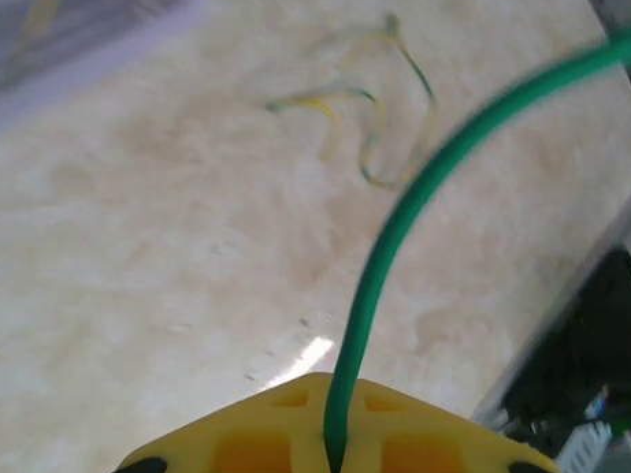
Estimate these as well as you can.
Depth-wise, the spot at pixel [101, 468] or the spot at pixel [607, 302]: which comes first? -> the spot at pixel [101, 468]
Depth-wise, the spot at pixel [607, 365] or the spot at pixel [62, 164]: which comes first? -> the spot at pixel [62, 164]
Depth-wise, the spot at pixel [44, 201] or the spot at pixel [294, 267]: which comes first? -> the spot at pixel [44, 201]
How far does the spot at pixel [264, 18] lie from the point of view of this shot? -> 34.3 centimeters
How long would a straight line from the spot at pixel [264, 18] to the spot at pixel [607, 302] be? -> 37.3 centimeters
